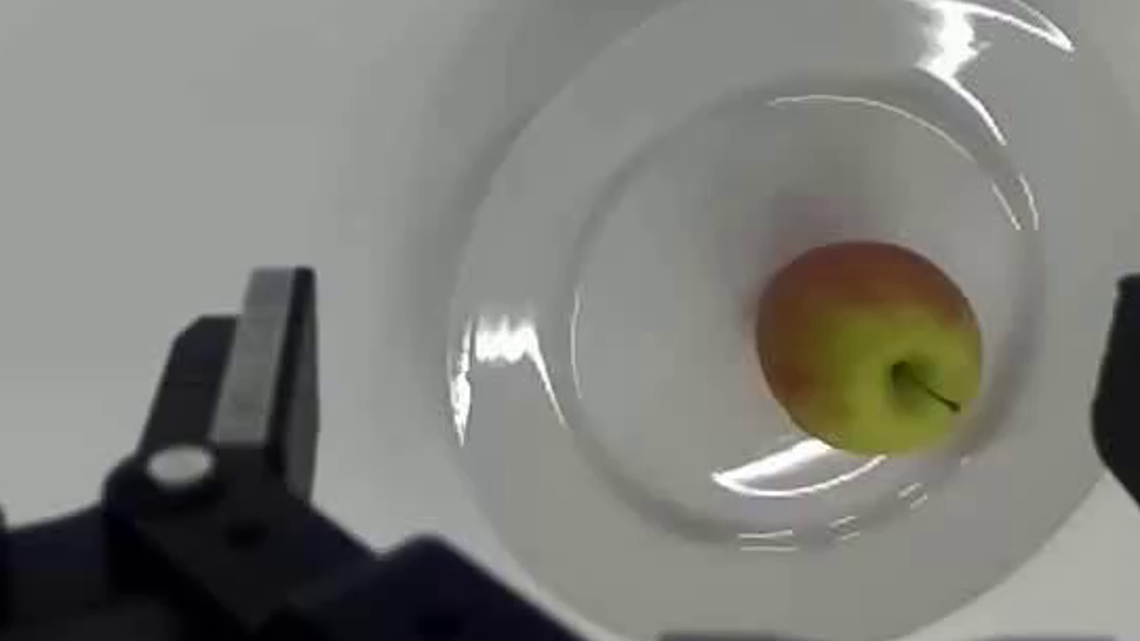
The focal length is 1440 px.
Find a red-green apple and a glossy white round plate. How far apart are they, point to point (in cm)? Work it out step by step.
Red-green apple: pixel (871, 346), depth: about 43.5 cm
Glossy white round plate: pixel (753, 17), depth: about 45.8 cm
Difference across the image: about 10.6 cm
Depth difference = 45.8 - 43.5 = 2.3 cm
Distance = sqrt(difference across the image^2 + depth difference^2) = sqrt(10.6^2 + 2.3^2) = 10.8 cm
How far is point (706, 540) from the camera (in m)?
0.512
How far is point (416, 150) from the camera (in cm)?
47.5
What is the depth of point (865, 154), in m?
0.488
